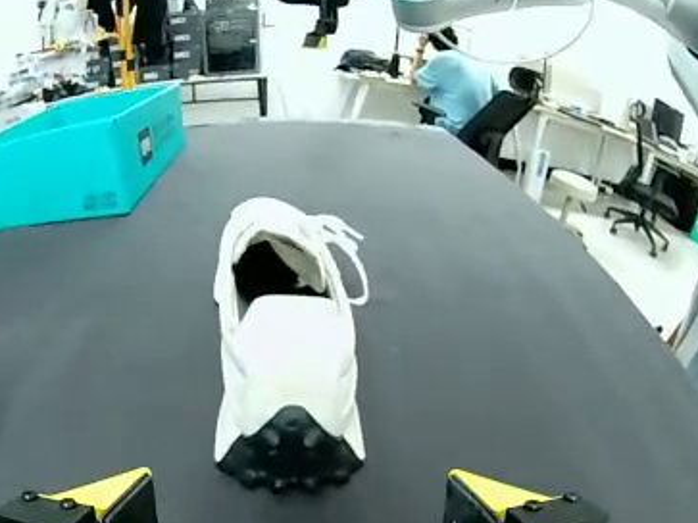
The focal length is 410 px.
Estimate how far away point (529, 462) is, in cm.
23.9
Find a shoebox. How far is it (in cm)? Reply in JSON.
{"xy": [85, 158], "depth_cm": 45.3}
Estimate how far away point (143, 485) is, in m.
0.095
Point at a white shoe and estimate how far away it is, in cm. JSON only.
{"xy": [291, 420], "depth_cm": 18.0}
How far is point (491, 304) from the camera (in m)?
0.376
